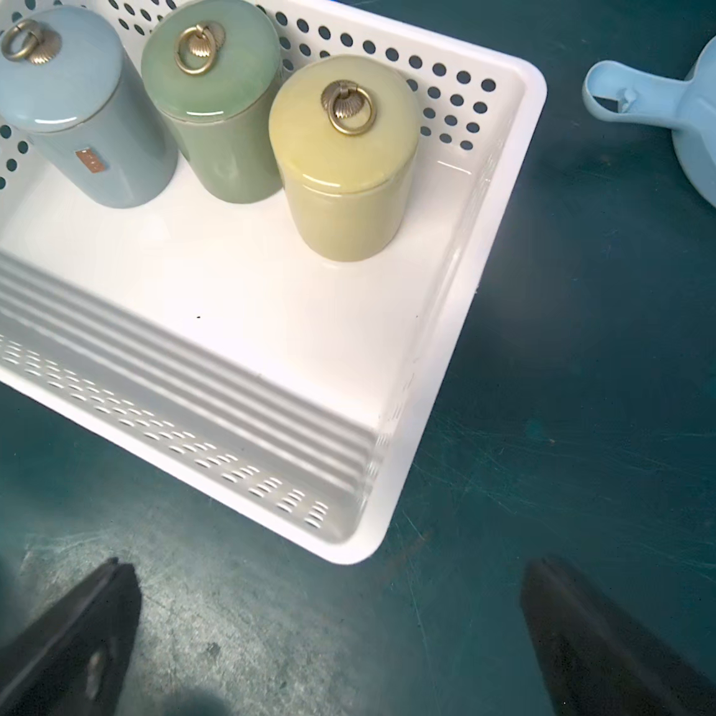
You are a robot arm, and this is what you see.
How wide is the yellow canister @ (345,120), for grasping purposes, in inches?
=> Just about 2.8 inches.
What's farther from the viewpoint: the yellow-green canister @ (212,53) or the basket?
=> The basket sits farther back.
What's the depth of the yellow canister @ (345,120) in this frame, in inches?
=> Roughly 8.4 inches from the viewpoint.
